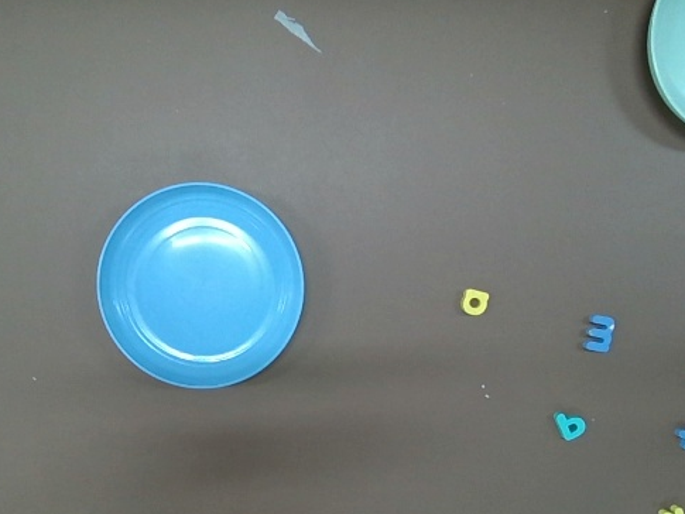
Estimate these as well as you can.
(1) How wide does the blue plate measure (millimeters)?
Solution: 198 mm.
